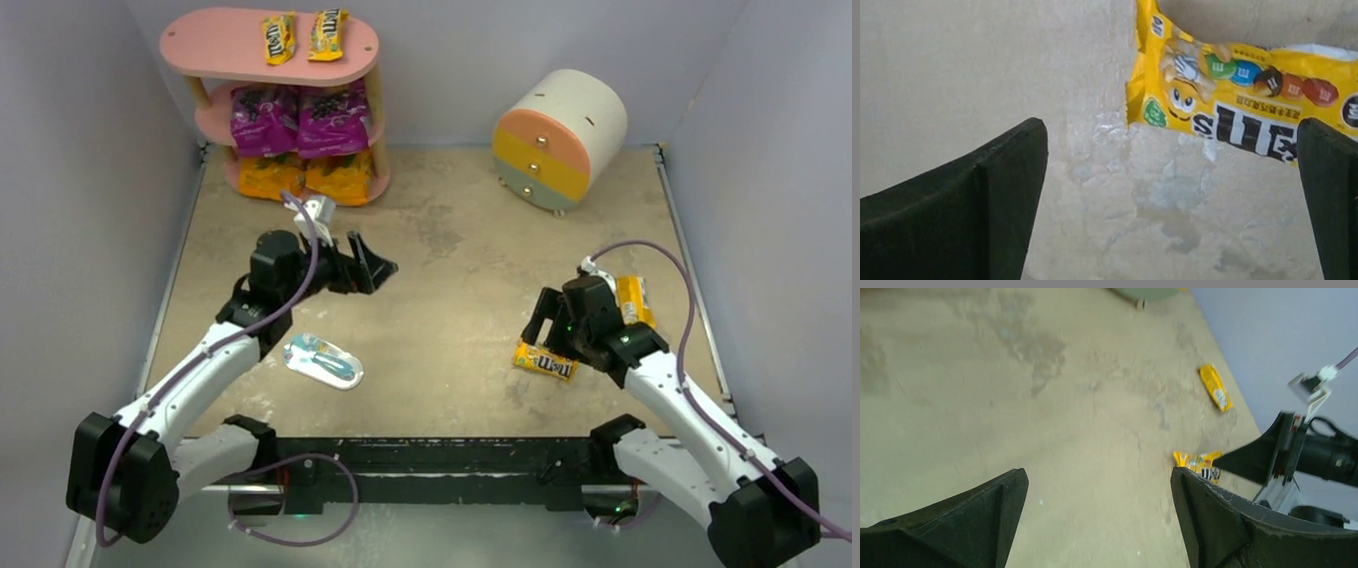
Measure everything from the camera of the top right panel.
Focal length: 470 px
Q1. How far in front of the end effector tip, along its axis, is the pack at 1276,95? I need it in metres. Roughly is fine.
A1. Approx. 0.03 metres.

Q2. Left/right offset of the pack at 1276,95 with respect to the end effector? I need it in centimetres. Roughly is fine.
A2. Right 4 centimetres.

